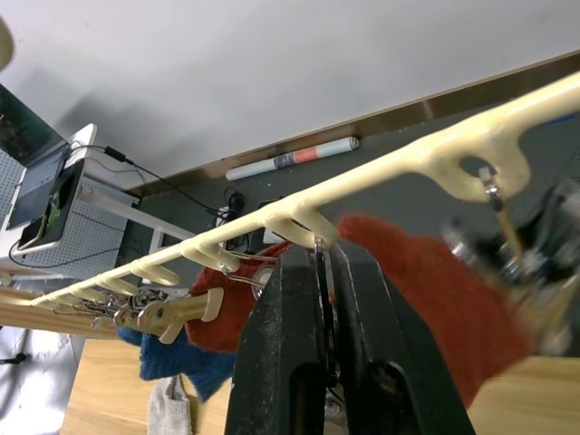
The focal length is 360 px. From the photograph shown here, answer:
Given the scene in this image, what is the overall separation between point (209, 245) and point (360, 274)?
5.3cm

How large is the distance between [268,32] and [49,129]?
29.81 inches

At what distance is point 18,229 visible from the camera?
112.6 centimetres

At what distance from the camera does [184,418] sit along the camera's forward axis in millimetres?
411

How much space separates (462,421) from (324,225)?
52mm

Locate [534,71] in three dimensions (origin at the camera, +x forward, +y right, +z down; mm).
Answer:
(897, 631, -370)

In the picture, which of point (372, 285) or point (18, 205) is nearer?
point (372, 285)

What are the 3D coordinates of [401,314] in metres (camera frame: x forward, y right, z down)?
(0.067, 0.021, 0.019)

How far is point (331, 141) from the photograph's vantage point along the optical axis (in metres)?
1.243

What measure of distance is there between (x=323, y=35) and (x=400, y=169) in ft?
2.967

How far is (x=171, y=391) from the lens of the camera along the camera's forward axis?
0.440 metres

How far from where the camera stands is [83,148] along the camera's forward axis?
102.3 centimetres

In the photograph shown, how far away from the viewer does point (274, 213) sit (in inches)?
3.71

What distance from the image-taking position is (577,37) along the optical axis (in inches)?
31.91

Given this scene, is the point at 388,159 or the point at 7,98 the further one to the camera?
the point at 7,98

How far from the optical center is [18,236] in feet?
3.641

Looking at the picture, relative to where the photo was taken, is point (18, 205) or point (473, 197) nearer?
point (473, 197)
